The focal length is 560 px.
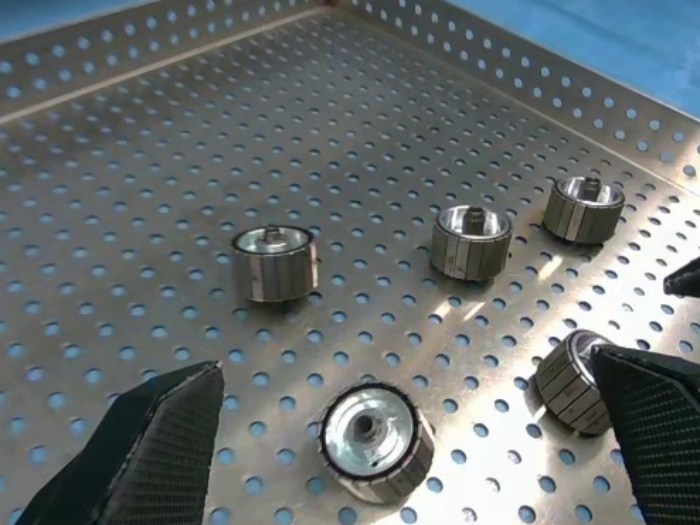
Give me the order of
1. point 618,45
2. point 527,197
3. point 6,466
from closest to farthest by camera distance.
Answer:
point 6,466, point 527,197, point 618,45

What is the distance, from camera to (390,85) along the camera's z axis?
38.1cm

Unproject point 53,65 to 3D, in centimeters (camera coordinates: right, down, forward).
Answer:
(-17.3, -11.5, 33.0)

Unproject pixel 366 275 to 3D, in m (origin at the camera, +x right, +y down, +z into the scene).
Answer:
(0.008, 0.006, 0.263)

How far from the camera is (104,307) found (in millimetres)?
237

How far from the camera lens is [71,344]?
0.733 feet

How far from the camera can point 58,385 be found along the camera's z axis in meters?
0.21

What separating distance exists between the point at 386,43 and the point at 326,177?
6.74 inches

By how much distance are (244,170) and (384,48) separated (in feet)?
0.58

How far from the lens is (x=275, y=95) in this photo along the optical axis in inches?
13.86

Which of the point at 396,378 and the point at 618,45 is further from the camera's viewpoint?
the point at 618,45

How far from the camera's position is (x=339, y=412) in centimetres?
19.9

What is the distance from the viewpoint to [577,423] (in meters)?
0.22

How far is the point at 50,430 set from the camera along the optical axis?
198mm

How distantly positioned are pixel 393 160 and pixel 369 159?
1.4 centimetres

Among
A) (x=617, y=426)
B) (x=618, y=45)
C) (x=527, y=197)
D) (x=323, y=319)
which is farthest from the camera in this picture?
(x=618, y=45)

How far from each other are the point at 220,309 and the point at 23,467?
9.4cm

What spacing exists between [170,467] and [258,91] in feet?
1.01

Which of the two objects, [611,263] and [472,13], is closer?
[611,263]

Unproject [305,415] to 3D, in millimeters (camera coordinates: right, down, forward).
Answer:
(-17, 59, 213)

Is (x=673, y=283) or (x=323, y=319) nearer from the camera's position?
(x=673, y=283)

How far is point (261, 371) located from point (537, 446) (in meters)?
0.11

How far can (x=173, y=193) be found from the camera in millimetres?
286
